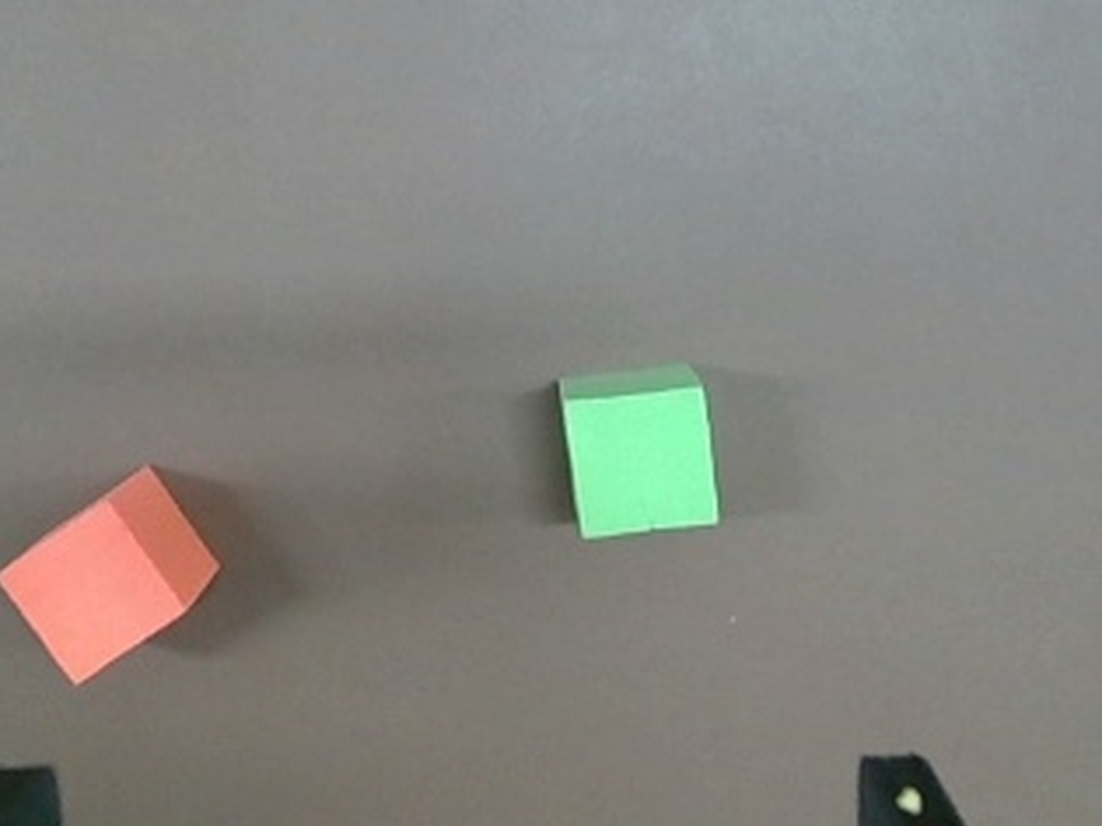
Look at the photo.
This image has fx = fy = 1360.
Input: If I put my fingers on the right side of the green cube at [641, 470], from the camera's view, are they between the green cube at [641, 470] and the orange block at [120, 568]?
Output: no
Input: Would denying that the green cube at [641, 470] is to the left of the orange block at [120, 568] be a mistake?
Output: no
